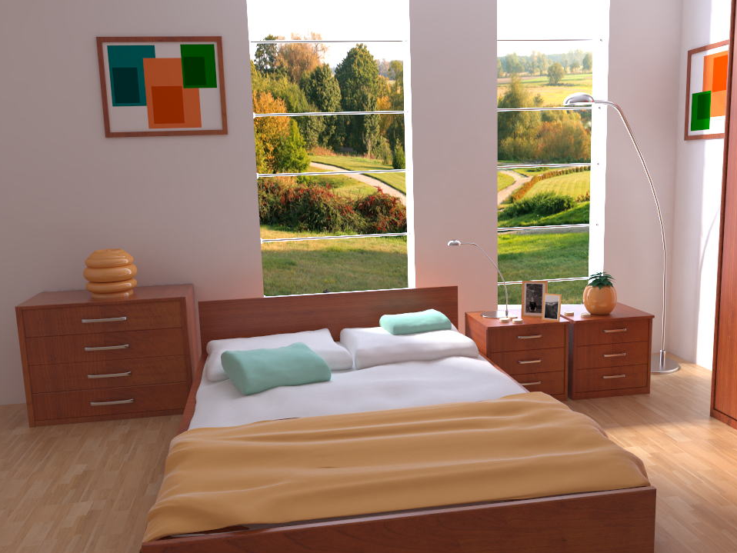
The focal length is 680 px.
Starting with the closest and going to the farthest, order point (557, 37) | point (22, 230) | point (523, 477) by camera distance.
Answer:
1. point (523, 477)
2. point (22, 230)
3. point (557, 37)

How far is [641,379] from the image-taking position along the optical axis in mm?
3611

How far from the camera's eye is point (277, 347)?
331 centimetres

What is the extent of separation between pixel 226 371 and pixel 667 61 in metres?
3.15

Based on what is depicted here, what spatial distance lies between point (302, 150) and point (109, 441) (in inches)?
131

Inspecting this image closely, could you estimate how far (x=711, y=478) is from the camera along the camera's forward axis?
2.65m

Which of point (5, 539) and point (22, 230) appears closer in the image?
point (5, 539)

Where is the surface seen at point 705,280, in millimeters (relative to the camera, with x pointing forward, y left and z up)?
(3987, -1966, -23)

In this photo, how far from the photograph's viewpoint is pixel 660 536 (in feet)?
7.38

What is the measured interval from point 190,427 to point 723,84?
3283 millimetres

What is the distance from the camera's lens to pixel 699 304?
4.06 metres

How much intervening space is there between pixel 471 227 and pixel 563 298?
240 centimetres

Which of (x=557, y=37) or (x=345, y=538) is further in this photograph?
(x=557, y=37)

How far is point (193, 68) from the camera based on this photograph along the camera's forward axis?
367 cm

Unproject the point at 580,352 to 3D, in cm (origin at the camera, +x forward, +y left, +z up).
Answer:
(353, -110, -39)

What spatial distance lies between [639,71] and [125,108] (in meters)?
2.96

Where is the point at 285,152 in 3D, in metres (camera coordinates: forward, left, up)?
(5.85, 0.71, 1.06)

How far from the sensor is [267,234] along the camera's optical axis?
5912mm

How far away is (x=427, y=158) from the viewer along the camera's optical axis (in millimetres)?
3954

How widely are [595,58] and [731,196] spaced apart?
1512 millimetres

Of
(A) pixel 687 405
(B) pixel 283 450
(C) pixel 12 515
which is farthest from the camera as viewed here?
(A) pixel 687 405

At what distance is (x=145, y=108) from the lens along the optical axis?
3664mm
